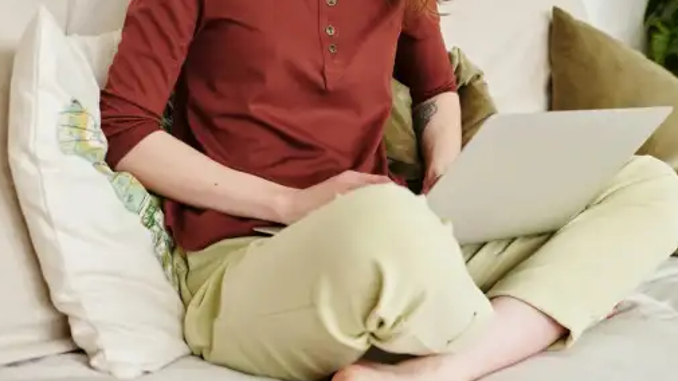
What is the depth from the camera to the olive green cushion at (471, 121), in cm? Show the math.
Opposite edges: (481, 70), (387, 169)
True size parallel to the image plane ~ 18.3 cm
Apparent size = sqrt((481 - 387)**2 + (169 - 70)**2) = 137 px
Focal length ~ 1100 px
Distance = focal length * true size / apparent size = 1100 * 18.3 / 137 = 146.9 cm
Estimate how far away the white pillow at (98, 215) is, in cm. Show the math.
Opposite edges: (40, 6), (131, 377)
True size parallel to the image plane ~ 37.7 cm
Apparent size = sqrt((131 - 40)**2 + (377 - 6)**2) = 382 px
Distance = focal length * true size / apparent size = 1100 * 37.7 / 382 = 108.6 cm
